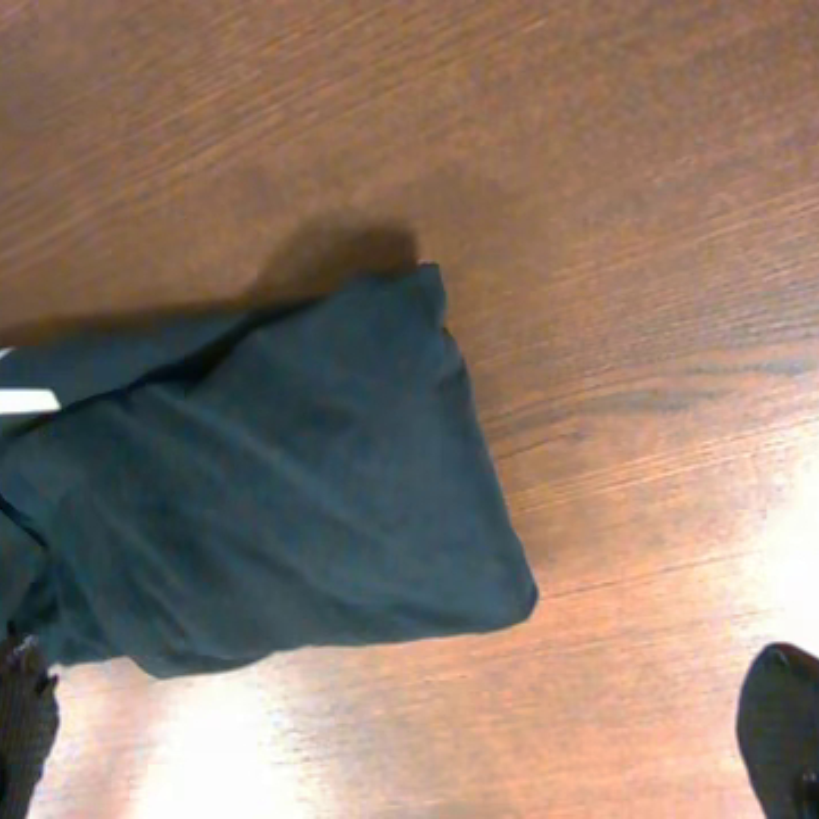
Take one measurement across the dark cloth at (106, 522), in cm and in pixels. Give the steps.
Actual size ≈ 16.1 cm
Opposite edges: (79, 339), (126, 654)
Size in the image = √((126 − 79)² + (654 − 339)²) = 318 px
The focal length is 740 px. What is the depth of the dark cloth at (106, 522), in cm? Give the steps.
Depth = focal length × actual size / size in the image = 740 × 16.1 / 318 = 37.5 cm
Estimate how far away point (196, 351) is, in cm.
34.6
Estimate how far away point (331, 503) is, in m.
0.324
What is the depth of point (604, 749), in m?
0.374
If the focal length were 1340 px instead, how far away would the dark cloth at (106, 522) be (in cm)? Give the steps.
Depth = focal length × actual size / size in the image = 1340 × 16.1 / 318 = 67.8 cm
